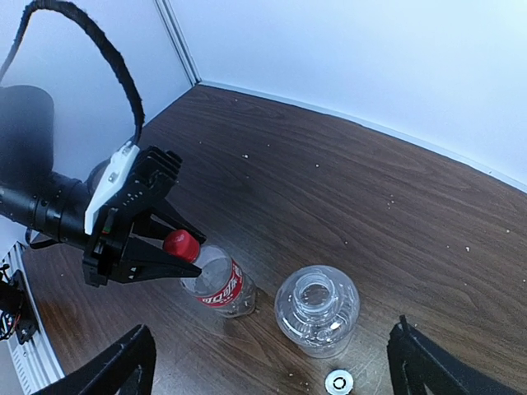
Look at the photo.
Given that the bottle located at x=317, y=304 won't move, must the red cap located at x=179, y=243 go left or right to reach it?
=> Right
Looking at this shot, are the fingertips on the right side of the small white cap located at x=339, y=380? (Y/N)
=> N
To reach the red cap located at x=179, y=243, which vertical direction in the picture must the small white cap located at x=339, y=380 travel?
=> Up
